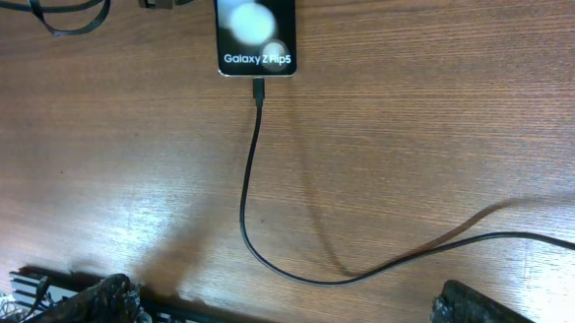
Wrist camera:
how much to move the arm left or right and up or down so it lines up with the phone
3.2 cm to the left, 8.0 cm up.
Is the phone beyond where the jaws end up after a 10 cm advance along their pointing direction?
Yes.
